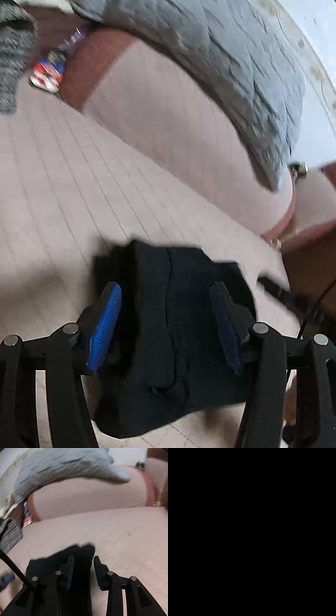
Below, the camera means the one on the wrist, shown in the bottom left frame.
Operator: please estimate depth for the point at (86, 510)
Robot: 39.4 cm
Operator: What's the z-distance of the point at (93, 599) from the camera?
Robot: 13.3 cm
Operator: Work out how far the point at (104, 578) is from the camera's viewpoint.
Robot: 7.0 cm
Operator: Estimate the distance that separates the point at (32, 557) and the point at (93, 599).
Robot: 26.5 cm
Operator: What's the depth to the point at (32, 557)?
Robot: 25.4 cm
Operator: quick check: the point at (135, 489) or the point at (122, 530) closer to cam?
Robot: the point at (122, 530)
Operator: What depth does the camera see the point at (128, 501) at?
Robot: 33.6 cm
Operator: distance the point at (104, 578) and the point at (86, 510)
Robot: 35.9 cm
